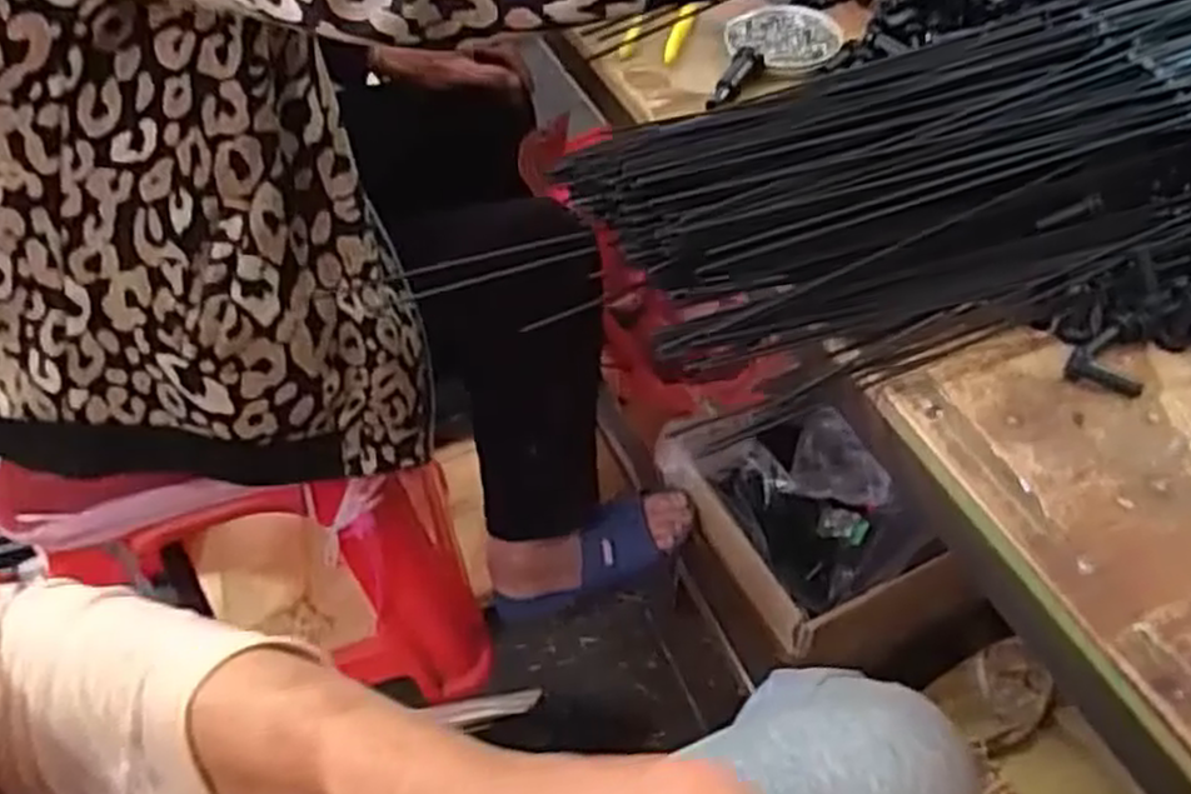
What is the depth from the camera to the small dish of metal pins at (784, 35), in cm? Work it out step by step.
Opposite edges: (724, 38), (845, 38)
Real size across the line of sight: about 9.7 cm
Size in the image = 845 - 724 = 121 px
Focal length: about 940 px
Depth = focal length * real size / size in the image = 940 * 9.7 / 121 = 75.4 cm
